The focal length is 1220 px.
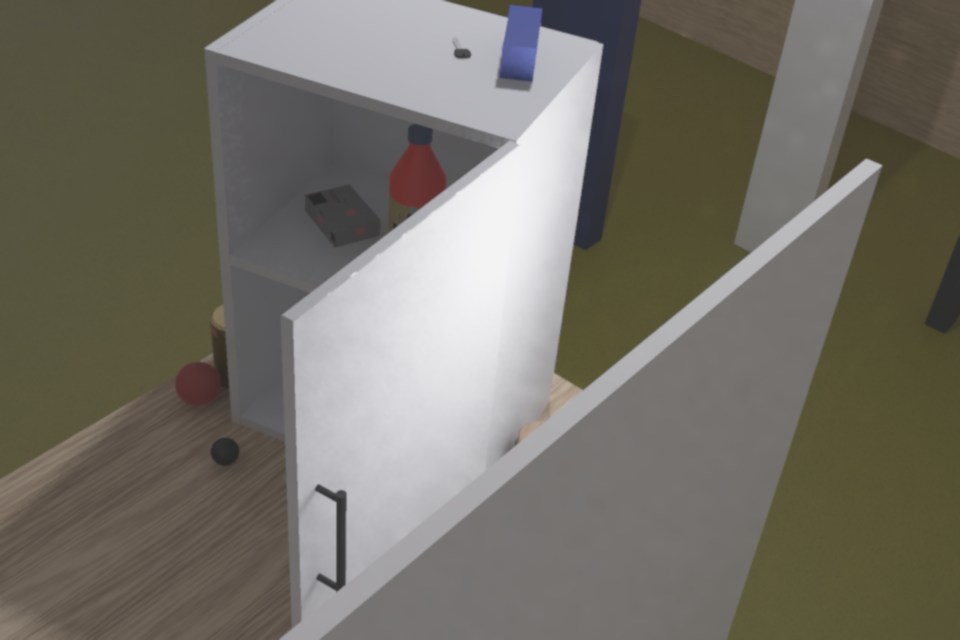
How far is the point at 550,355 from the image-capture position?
5.838 feet

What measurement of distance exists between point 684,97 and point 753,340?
331.3 centimetres

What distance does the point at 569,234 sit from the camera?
5.418 ft

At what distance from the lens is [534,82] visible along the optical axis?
4.624 feet

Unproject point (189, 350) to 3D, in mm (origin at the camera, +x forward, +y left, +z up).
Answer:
(3193, 763, -80)

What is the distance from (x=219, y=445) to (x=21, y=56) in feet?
10.375

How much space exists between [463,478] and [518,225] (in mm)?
349

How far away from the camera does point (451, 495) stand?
1.538 metres

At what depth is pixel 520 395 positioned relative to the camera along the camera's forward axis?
5.531 feet

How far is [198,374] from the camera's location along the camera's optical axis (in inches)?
69.79

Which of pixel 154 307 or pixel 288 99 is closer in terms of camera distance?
pixel 288 99

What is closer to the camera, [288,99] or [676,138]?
[288,99]

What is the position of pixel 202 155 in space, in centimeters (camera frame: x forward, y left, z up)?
(393.7, 89.8, 53.2)

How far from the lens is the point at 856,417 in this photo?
318.3cm

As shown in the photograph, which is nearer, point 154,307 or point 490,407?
point 490,407

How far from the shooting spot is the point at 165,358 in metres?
3.162

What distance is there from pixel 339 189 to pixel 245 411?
362 millimetres
